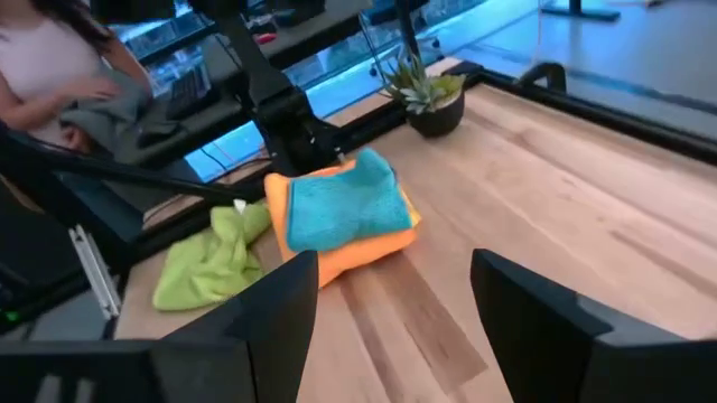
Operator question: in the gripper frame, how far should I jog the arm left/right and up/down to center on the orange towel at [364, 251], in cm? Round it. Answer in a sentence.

The in-plane displacement from the gripper axis to the orange towel at [364, 251] amounts to 1 centimetre left and 14 centimetres down.

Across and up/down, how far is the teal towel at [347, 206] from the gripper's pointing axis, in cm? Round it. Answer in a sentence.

The in-plane displacement from the gripper axis to the teal towel at [347, 206] amounts to 3 centimetres left and 10 centimetres down.

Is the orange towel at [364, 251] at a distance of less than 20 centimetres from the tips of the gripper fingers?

No

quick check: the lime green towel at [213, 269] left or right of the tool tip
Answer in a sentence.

For alignment with the lime green towel at [213, 269], the direction of travel is left.

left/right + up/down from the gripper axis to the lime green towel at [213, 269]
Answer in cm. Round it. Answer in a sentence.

Aligning the claw with the lime green towel at [213, 269] in the gripper's own frame takes 22 centimetres left and 20 centimetres down.

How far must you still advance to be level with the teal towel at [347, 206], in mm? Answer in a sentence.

The forward offset of the teal towel at [347, 206] from the gripper's fingertips along the gripper's axis is 314 millimetres.

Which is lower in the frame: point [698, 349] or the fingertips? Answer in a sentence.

Point [698, 349] is lower in the frame.

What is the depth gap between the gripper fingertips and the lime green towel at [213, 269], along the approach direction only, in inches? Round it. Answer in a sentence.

Ignoring sideways offset, the lime green towel at [213, 269] is ahead of the fingertips along the gripper's pointing direction by 13 inches.

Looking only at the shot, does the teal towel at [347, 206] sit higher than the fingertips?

Yes.

